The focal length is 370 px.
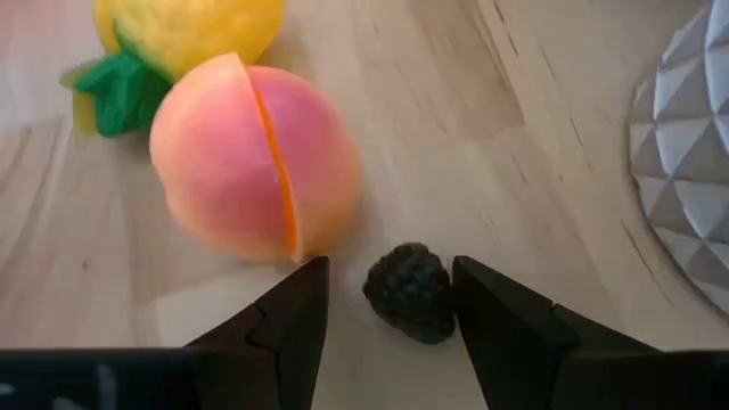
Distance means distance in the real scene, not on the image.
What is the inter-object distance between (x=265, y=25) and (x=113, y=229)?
85 mm

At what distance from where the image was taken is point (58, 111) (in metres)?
0.138

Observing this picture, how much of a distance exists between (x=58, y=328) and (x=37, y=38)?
0.118 m

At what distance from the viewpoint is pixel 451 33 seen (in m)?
0.136

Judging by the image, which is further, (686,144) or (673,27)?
(673,27)

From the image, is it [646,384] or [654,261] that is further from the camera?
[654,261]

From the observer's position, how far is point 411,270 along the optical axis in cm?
9.8

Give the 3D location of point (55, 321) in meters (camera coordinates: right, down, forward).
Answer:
(-0.098, 0.036, 0.116)

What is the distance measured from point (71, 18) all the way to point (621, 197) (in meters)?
0.218

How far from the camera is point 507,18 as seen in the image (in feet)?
0.447

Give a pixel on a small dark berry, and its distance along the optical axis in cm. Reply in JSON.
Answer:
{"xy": [411, 289], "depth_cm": 9.7}

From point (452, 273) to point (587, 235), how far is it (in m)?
0.045

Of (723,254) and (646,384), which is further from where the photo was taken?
(723,254)

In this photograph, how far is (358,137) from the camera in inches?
5.00

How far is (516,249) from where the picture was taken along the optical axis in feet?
0.370

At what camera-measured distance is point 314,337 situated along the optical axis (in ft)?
0.275

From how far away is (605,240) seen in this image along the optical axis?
11.2 cm

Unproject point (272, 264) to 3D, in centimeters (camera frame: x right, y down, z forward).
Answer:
(-2.9, 1.8, 11.7)

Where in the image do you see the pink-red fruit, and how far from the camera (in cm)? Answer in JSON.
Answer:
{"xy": [256, 160], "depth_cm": 8.3}
